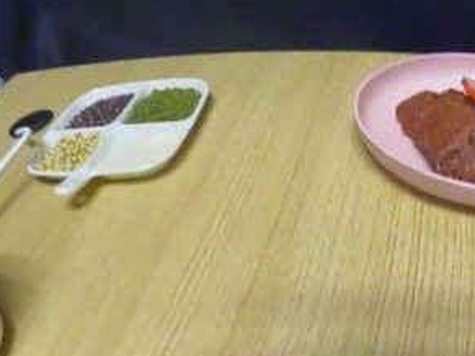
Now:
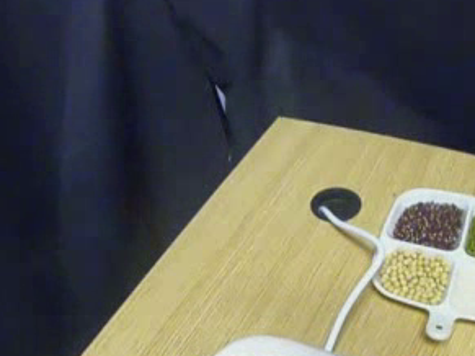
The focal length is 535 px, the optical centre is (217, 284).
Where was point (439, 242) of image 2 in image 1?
[101, 122]
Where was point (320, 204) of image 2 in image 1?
[20, 127]
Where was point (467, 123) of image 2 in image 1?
[190, 40]
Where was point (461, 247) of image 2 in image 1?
[119, 120]
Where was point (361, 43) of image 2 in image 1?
out of view
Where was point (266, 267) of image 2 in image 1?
out of view
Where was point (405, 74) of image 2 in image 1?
[125, 10]
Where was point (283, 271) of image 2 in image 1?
out of view
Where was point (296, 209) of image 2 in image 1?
out of view
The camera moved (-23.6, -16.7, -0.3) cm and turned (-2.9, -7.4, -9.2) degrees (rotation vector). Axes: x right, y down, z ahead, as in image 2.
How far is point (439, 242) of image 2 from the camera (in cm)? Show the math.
Same point in image 1: (101, 122)
Lens distortion: too large to triangulate
Estimated depth ≈ 49.4 cm
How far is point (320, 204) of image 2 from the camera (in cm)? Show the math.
Same point in image 1: (20, 127)
Lens distortion: too large to triangulate
Estimated depth ≈ 58.5 cm
